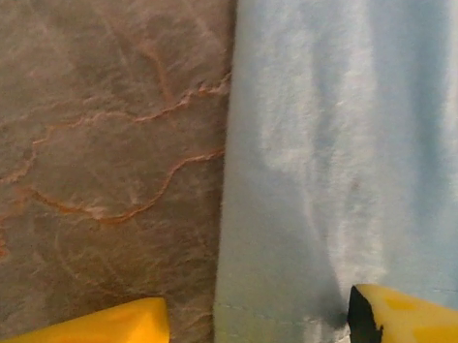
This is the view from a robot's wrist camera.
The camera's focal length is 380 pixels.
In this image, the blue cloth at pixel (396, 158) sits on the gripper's right.
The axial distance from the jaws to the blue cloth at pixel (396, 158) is 24 millimeters.
